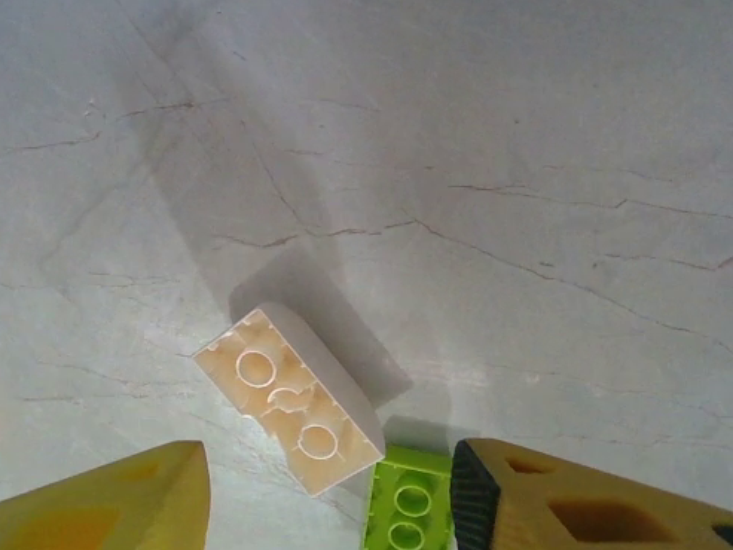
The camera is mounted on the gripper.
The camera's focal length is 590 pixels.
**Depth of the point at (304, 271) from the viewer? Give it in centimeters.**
19.9 centimeters from the camera.

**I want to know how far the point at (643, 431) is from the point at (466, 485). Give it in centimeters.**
It's about 13.9 centimeters.

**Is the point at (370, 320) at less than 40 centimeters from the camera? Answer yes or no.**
Yes

